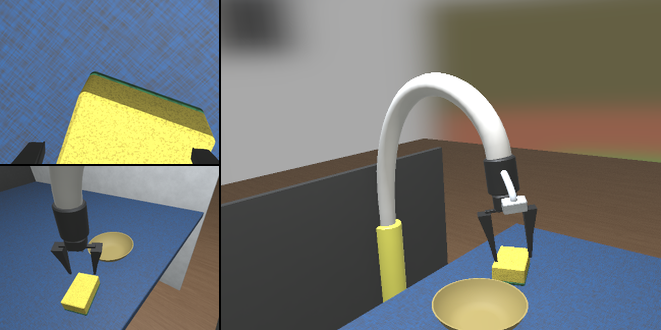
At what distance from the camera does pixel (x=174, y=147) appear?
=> Around 177 mm
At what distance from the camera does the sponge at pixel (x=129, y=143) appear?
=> Around 179 mm
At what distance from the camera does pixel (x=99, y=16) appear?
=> Around 200 mm
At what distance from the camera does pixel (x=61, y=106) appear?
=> Around 220 mm
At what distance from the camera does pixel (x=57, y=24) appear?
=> Around 204 mm
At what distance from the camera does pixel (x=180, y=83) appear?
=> Around 207 mm
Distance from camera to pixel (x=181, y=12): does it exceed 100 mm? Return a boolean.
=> True
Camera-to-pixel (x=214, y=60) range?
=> Around 201 mm
